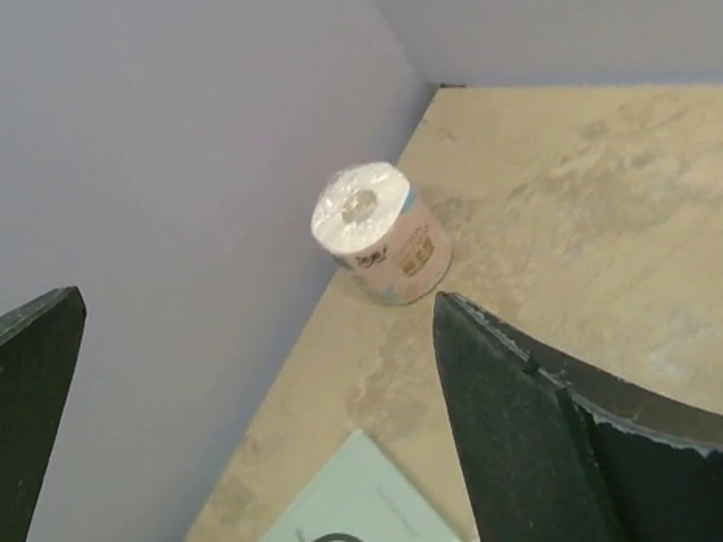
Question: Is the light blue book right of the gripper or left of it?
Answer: right

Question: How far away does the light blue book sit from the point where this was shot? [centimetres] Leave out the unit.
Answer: 50.7

